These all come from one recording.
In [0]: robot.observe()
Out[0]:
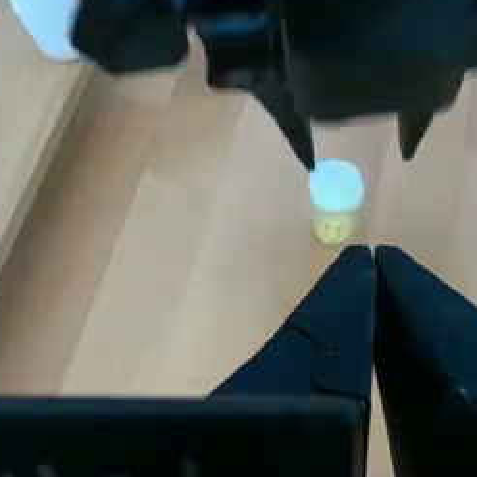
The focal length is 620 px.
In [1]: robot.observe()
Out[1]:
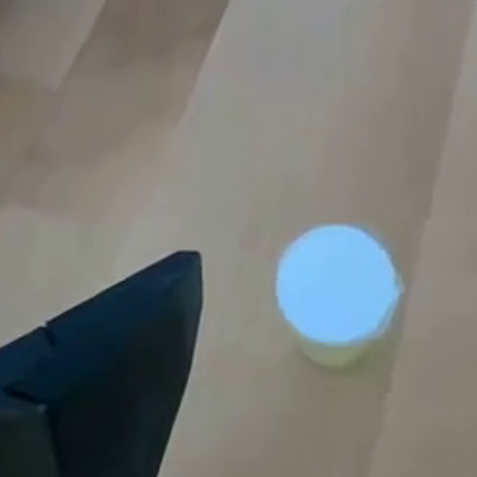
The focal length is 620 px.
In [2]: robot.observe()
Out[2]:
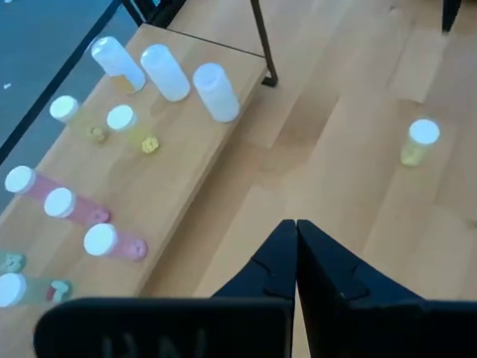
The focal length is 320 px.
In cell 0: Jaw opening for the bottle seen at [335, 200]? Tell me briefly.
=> Somewhere near 2.5 centimetres.
